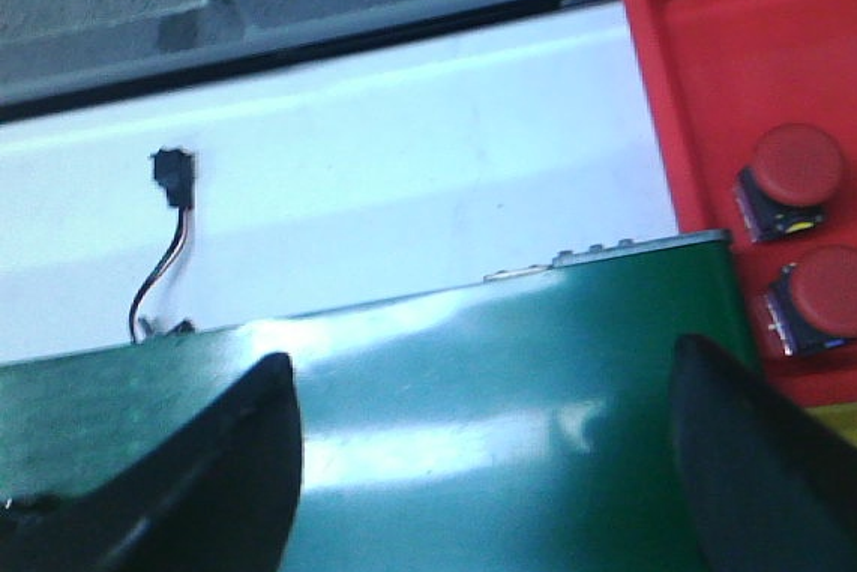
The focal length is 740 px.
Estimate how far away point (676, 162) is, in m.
0.378
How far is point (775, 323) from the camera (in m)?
0.355
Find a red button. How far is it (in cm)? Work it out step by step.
Pixel: (799, 159)
Opposite edges: (787, 205), (807, 124)
Size in pixels = √((807 - 787)² + (205 - 124)²) = 83 px
True size ≈ 3.6 cm
Distance = focal length × true size / size in pixels = 740 × 3.6 / 83 = 32.1 cm
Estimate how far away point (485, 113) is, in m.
0.442
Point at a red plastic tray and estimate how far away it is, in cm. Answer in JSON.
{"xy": [821, 20], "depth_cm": 41.5}
